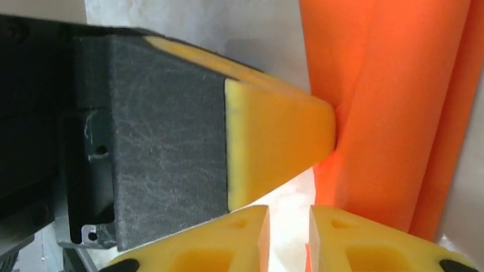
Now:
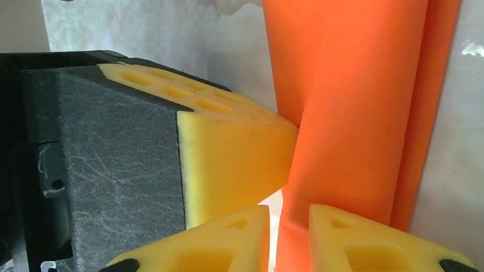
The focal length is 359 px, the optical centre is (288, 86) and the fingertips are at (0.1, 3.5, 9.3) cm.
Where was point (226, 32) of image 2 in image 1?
[257, 14]
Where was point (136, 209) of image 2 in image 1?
[179, 175]
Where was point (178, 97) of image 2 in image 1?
[222, 69]
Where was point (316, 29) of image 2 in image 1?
[354, 8]
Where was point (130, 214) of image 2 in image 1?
[174, 179]
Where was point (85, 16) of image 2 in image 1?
[101, 2]
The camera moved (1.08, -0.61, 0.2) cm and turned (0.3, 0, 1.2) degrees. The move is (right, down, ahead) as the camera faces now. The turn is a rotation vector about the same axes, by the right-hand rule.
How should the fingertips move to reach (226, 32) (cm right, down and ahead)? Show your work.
In image 1: (257, 14)
Lens distortion: small
Without the rotation = (257, 14) rotated by (-0.3, 0, -1.2) degrees = (256, 17)
Shift in x = 256 - 226 = 30 px
Pixels from centre = 256 - 288 = -32 px
Depth = (focal length × move right - pixels from centre × move ahead) / shift = (359 × 1.08 - (-32) × 0.2) / 30 = (387.72 - (-6.4)) / 30 = 394.12 / 30 = 13.1 cm
Right of the camera = (x - centre x) × depth / focal length = (226 - 288) × 13.1 / 359 = -2.3 cm
Down from the camera = (y - centre y) × depth / focal length = (32 - 86) × 13.1 / 359 = -2.0 cm
From the fingertips = (right, down, depth) - fingertips = (-2.3, -2.0, 13.1) - (0.1, 3.5, 9.3) = (-2.4, -5.5, 3.8) cm
Between the fingers? no
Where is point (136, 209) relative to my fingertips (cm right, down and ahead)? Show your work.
In image 1: (179, 175)
Lens distortion: small
Without the rotation = (179, 175) rotated by (-0.3, 0, -1.2) degrees = (181, 179)
Shift in x = 181 - 136 = 45 px
Pixels from centre = 181 - 288 = -107 px
Depth = (focal length × move right - pixels from centre × move ahead) / shift = (359 × 1.08 - (-107) × 0.2) / 45 = (387.72 - (-21.4)) / 45 = 409.12 / 45 = 9.1 cm
Right of the camera = (x - centre x) × depth / focal length = (136 - 288) × 9.1 / 359 = -3.9 cm
Down from the camera = (y - centre y) × depth / focal length = (209 - 86) × 9.1 / 359 = 3.1 cm
From the fingertips = (right, down, depth) - fingertips = (-3.9, 3.1, 9.1) - (0.1, 3.5, 9.3) = (-4.0, -0.4, -0.2) cm
Between the fingers? maybe
